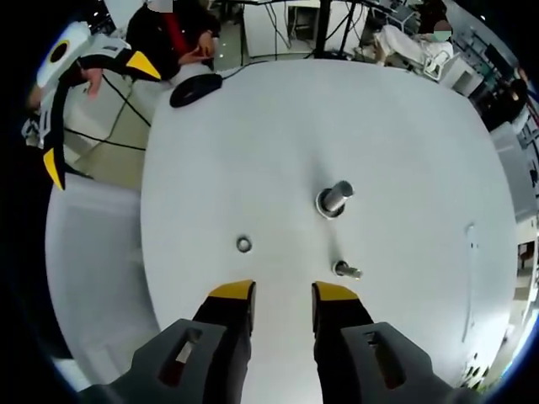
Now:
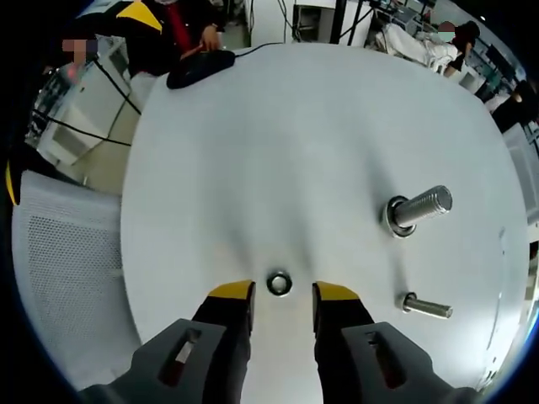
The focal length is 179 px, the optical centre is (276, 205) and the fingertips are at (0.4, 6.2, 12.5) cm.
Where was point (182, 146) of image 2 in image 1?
[184, 156]
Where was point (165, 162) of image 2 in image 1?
[172, 169]
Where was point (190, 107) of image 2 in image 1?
[189, 125]
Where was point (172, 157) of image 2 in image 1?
[177, 165]
